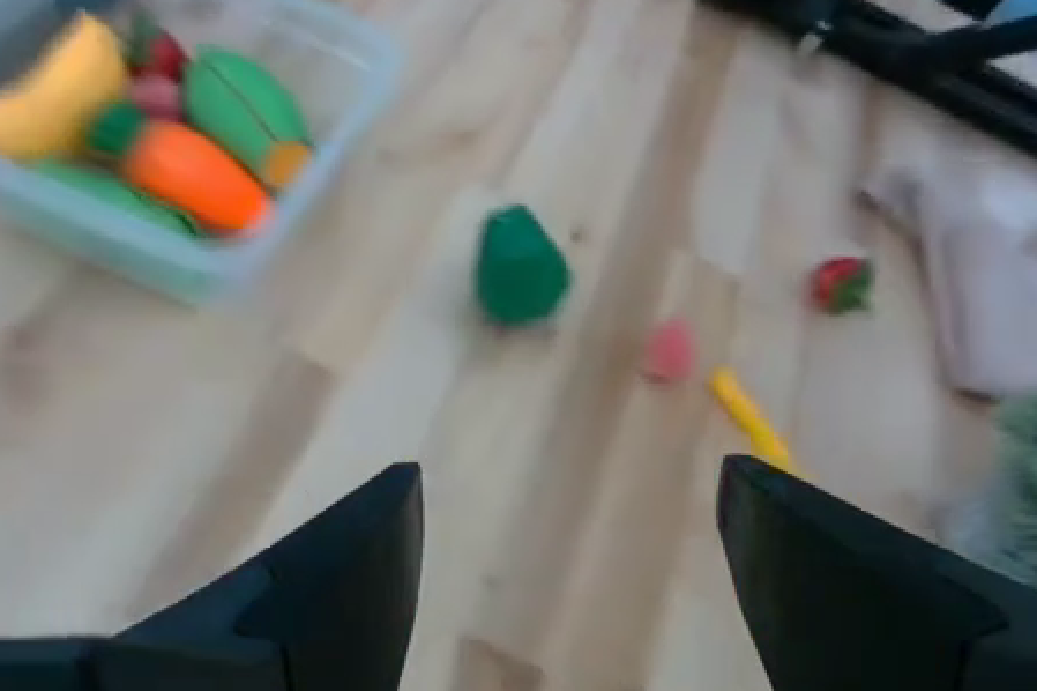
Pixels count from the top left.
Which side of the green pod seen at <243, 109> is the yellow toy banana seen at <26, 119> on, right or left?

left

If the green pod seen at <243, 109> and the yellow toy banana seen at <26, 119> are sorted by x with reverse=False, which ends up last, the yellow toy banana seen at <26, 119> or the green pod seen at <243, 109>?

the green pod

